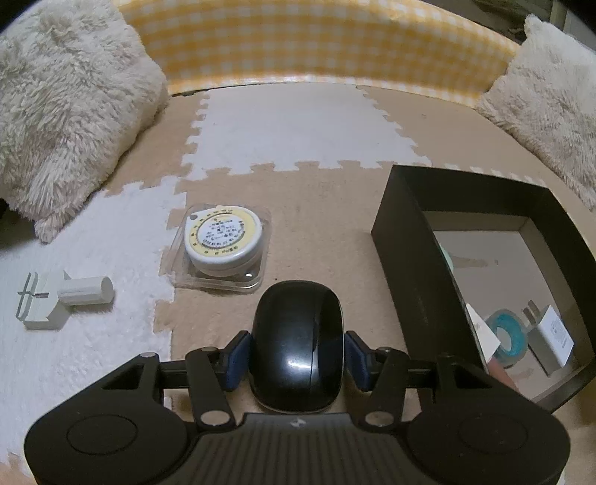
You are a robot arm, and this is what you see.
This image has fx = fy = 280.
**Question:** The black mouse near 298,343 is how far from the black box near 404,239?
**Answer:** 9.3 centimeters

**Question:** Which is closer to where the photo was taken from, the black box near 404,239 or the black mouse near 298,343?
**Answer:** the black mouse

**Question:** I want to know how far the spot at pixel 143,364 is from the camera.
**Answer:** 8.5 centimeters

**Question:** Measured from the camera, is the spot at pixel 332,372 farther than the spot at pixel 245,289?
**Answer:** nope

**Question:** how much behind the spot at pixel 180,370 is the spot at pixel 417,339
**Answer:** 6.0 centimeters

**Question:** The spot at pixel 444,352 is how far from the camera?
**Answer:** 12.5 centimeters

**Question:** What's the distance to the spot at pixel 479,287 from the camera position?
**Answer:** 19.6 centimeters

